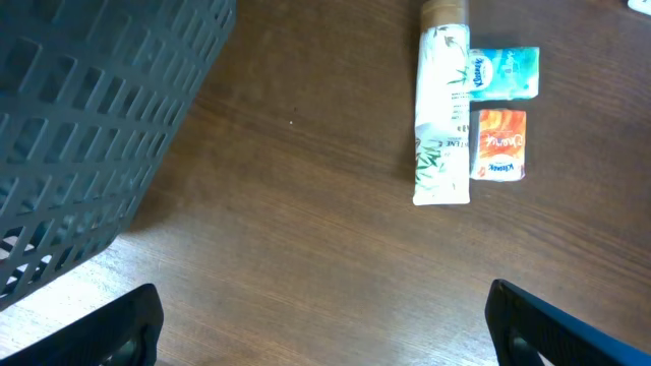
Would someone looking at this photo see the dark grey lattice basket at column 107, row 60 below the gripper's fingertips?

no

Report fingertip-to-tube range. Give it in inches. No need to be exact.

12 inches

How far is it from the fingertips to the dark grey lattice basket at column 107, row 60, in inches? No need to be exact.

8 inches

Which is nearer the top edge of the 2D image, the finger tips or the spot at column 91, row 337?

the finger tips

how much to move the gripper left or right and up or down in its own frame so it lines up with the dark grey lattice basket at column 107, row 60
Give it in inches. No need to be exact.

left by 5 inches, up by 2 inches

